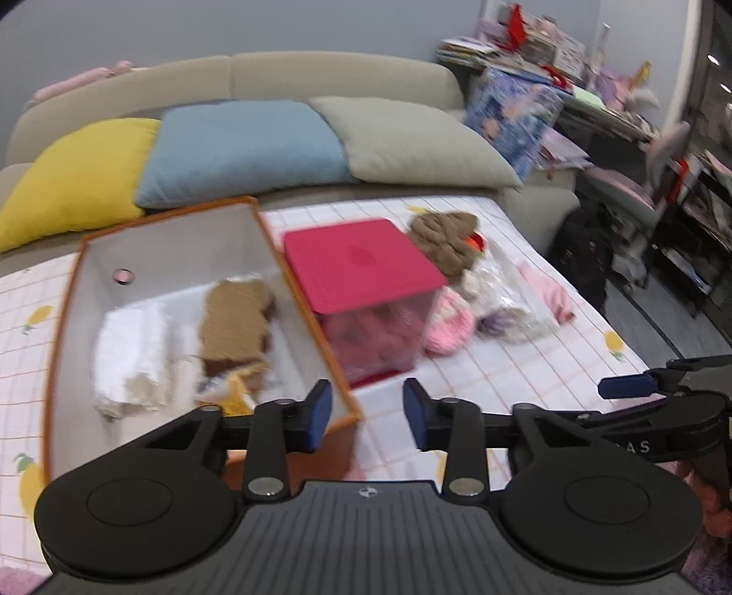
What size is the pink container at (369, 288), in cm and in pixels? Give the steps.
Actual size ≈ 15.8 cm
Edge pixels: (343, 224), (414, 365)
Size in pixels = √((414 - 343)² + (365 - 224)²) = 158 px
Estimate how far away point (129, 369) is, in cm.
25.6
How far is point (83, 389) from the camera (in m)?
0.212
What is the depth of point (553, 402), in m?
0.339
